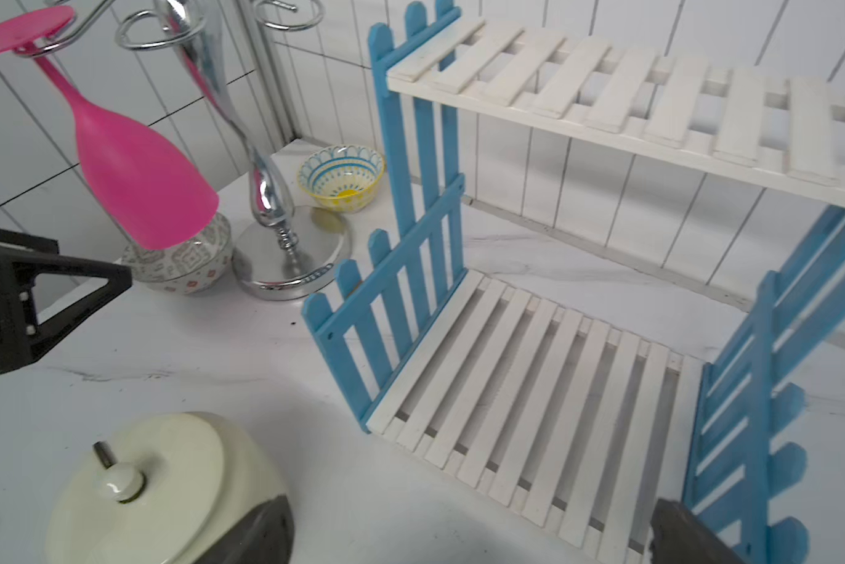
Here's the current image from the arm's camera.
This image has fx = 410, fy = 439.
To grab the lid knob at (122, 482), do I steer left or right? left
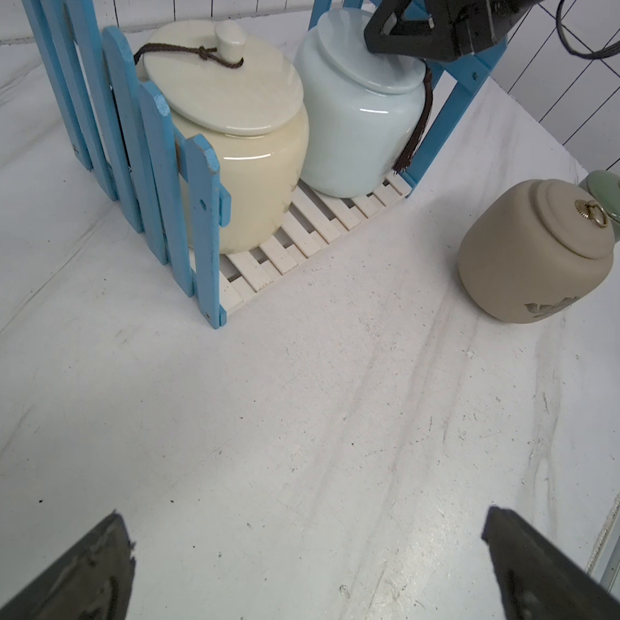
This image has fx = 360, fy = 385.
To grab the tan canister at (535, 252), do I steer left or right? right
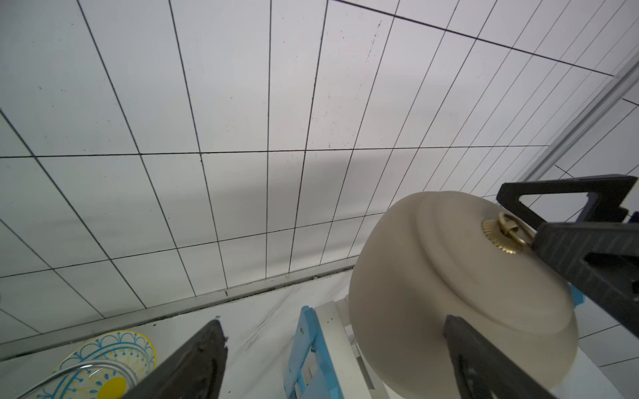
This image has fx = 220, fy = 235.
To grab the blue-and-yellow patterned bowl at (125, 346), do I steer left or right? left
